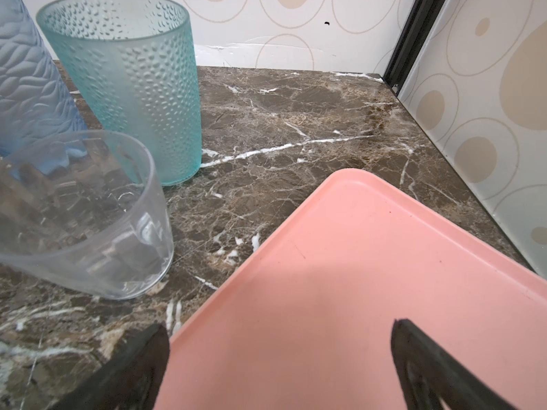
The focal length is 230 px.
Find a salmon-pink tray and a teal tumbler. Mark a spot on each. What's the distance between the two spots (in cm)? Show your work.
Salmon-pink tray: at (364, 261), depth ~ 18.6 cm
Teal tumbler: at (121, 42), depth ~ 12.1 cm
Gap across the image ~ 19.5 cm
Depth gap = 18.6 - 12.1 = 6.5 cm
Straight-line distance = sqrt(gap across the image**2 + depth gap**2) = sqrt(19.5**2 + 6.5**2) = 20.6 cm
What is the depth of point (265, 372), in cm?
13.7
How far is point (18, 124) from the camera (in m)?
0.17
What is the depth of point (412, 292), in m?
0.17
